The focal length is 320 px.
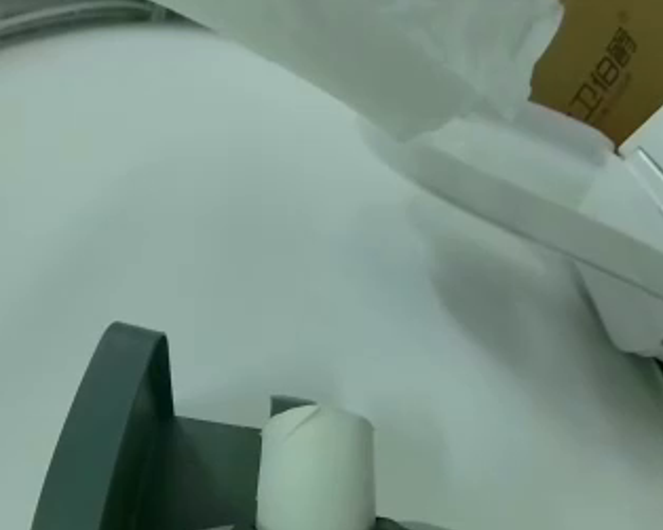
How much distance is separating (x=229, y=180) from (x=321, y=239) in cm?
13.7

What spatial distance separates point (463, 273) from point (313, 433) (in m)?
0.312

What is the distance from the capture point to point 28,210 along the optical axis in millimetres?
268

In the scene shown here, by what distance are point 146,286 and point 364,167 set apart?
32.7cm

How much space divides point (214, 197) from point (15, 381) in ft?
0.857

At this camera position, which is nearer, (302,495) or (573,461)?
(302,495)

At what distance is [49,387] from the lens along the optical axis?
0.153m

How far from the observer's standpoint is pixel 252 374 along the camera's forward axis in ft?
0.706

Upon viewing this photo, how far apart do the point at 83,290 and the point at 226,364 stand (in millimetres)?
138

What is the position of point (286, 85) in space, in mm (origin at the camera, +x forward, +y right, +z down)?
(619, -81, -353)

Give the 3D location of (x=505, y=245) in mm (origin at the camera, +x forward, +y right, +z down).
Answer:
(411, 229, -34)

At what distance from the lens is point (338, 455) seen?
86mm

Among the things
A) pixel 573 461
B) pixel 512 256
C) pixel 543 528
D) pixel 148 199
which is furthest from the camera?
pixel 512 256

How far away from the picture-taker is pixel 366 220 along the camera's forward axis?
38.0 cm

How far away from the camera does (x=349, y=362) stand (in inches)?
9.74

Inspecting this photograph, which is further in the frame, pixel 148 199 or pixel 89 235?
pixel 148 199

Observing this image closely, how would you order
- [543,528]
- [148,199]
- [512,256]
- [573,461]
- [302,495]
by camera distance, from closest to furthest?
[302,495]
[543,528]
[573,461]
[148,199]
[512,256]

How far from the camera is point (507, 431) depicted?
23.7 centimetres

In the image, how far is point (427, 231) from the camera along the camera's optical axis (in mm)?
393

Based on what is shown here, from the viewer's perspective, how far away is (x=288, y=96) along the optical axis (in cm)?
58.1

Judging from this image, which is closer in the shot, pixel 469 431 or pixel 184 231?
pixel 469 431

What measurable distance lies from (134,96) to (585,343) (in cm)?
78.9

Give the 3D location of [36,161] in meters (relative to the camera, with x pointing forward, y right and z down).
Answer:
(0.335, -0.373, -0.165)
